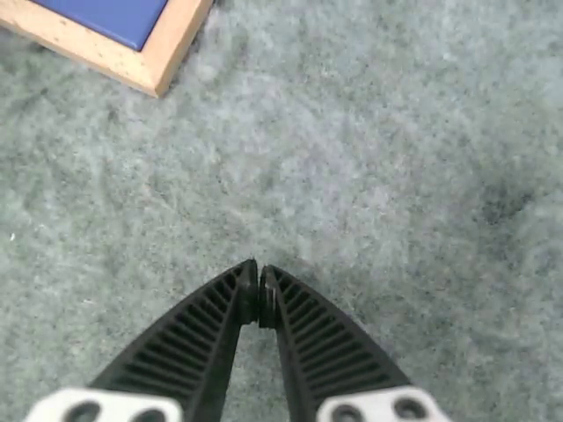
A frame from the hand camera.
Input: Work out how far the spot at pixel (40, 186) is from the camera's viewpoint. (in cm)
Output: 13.2 cm
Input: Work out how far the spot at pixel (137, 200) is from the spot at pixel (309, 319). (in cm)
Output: 7.2 cm
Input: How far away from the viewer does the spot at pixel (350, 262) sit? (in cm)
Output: 13.8 cm
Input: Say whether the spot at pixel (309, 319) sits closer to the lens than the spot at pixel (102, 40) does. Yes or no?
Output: yes
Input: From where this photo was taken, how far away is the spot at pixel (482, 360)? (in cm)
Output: 14.0 cm
